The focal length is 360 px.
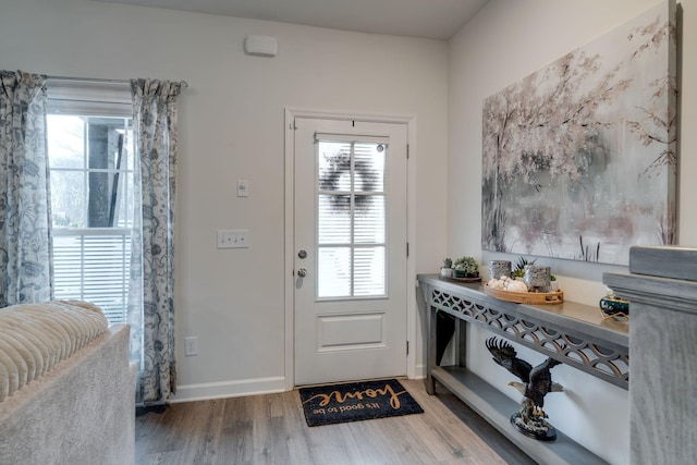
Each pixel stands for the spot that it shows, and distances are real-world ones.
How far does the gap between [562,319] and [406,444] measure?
112 centimetres

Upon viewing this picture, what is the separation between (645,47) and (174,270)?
9.11ft

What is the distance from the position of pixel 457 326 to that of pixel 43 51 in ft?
11.2

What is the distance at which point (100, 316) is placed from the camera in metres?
1.30

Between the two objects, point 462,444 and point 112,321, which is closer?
point 462,444

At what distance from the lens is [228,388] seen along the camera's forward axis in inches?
101

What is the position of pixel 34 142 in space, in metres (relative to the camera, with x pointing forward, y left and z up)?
(2.22, 1.94, 0.56)

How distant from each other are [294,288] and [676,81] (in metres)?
2.33

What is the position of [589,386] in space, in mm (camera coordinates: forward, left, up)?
(1720, -1157, -736)

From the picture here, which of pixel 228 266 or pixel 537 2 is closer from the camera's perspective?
pixel 537 2

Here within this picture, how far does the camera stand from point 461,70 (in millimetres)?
2750

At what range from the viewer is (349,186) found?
2754 millimetres

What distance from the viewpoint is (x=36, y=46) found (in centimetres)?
230

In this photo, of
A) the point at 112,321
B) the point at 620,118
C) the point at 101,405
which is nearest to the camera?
the point at 101,405

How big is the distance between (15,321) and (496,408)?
2227mm

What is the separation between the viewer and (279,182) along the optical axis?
2.64 m

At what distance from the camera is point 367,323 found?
9.21 ft

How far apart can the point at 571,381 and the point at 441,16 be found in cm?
247

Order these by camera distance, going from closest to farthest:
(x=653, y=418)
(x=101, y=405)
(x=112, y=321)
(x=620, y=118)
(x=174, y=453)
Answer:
(x=653, y=418), (x=101, y=405), (x=620, y=118), (x=174, y=453), (x=112, y=321)

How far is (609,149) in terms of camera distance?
157cm

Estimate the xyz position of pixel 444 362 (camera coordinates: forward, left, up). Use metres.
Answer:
(2.84, -0.76, -1.03)

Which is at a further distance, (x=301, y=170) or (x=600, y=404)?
(x=301, y=170)

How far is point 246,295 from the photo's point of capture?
261cm
